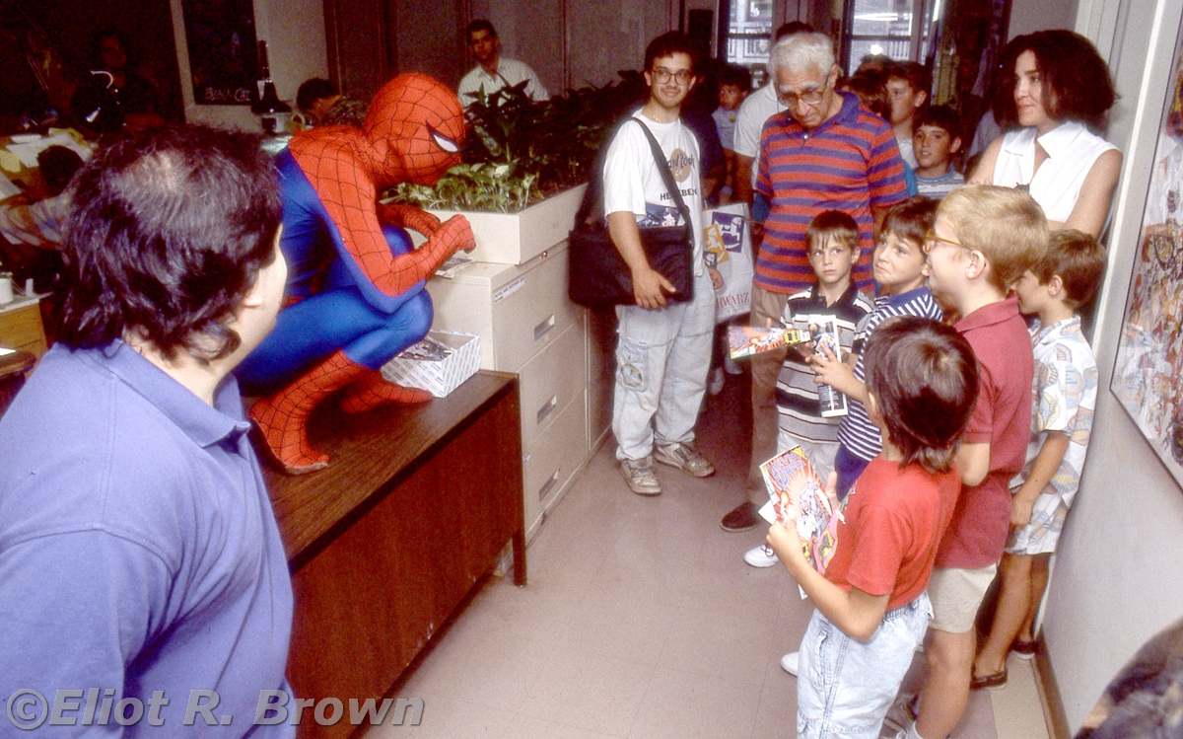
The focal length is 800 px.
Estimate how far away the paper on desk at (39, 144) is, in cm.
279.7
